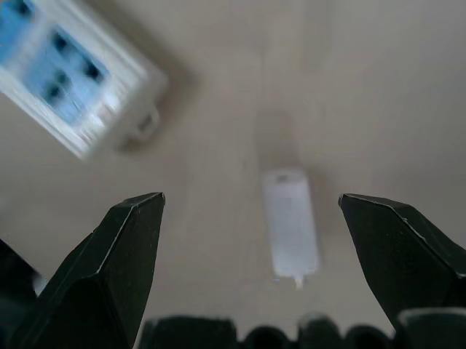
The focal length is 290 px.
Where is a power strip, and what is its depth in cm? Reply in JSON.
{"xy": [71, 72], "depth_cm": 13.5}
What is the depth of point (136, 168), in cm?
17.9
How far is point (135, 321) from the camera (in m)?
0.072
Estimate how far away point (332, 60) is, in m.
0.161
